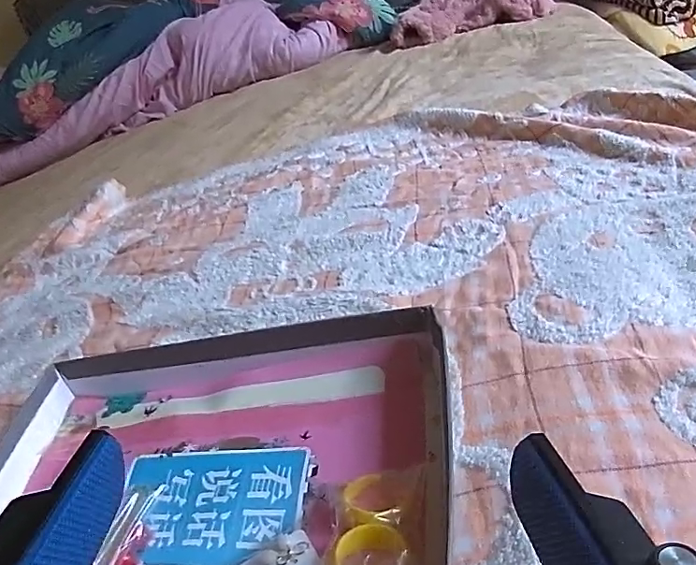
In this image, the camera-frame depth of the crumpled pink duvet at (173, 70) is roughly 144.3 cm.
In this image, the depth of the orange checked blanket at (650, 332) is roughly 32.7 cm.
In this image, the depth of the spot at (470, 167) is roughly 62.2 cm.
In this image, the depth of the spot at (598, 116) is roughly 63.1 cm.
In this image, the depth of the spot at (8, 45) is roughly 221.5 cm.
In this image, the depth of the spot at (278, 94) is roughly 125.8 cm.
